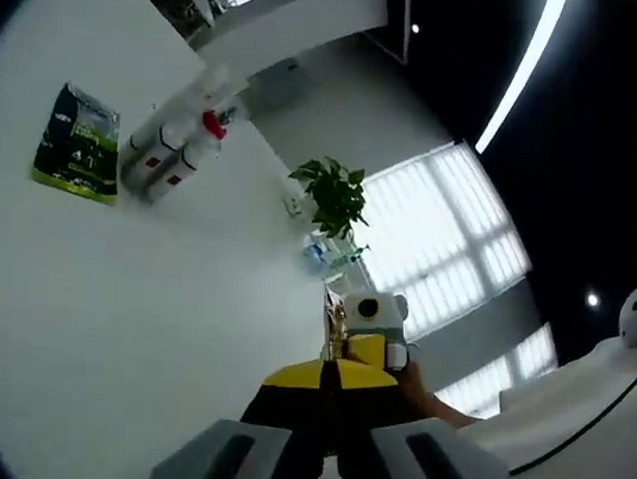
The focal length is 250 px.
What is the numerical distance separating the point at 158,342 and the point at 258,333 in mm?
218

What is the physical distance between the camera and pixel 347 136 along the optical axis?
265.1 centimetres

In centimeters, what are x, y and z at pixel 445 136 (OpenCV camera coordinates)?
(146.7, -120.7, 248.2)

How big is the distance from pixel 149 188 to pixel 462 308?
2.689 metres

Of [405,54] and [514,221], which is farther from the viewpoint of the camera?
[405,54]

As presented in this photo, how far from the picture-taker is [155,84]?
0.364 m

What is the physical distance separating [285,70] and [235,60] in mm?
1064

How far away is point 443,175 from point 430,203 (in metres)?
0.373

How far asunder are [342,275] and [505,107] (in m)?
1.835

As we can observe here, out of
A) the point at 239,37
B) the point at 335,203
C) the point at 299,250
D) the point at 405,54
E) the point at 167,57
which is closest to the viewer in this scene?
the point at 167,57

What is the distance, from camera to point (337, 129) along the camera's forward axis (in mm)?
2682

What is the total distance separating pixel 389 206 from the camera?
2.503 m

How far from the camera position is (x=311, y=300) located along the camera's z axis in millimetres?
800

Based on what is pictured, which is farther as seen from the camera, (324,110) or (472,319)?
(324,110)

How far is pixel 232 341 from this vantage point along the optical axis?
32.1 cm

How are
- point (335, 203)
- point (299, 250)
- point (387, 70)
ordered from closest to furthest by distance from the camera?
1. point (299, 250)
2. point (335, 203)
3. point (387, 70)

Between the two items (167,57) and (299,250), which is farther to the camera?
(299,250)

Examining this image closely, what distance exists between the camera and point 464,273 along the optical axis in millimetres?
2262

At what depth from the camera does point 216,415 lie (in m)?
0.211

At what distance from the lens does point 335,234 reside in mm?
1240

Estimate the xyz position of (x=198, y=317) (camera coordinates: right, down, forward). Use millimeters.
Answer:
(-151, 96, 279)

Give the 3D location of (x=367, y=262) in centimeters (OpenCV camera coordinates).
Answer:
(48.3, 23.0, 245.6)

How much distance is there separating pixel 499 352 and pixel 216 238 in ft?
9.819
